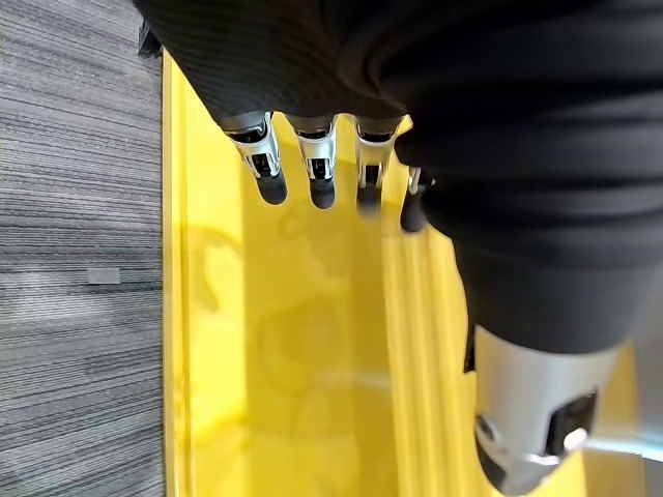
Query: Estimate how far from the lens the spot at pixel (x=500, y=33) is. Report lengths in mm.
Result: 43 millimetres from the camera.
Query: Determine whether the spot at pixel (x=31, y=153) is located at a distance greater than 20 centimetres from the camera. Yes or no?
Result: Yes.
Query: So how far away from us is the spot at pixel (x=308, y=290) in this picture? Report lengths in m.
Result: About 0.475 metres from the camera.
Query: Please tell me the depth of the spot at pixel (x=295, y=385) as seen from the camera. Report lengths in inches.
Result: I'd estimate 17.5 inches.
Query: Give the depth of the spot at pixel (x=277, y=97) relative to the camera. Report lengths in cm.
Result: Close to 9.3 centimetres.
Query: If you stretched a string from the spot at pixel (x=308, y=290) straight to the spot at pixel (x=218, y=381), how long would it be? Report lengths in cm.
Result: Estimated: 16.8 centimetres.
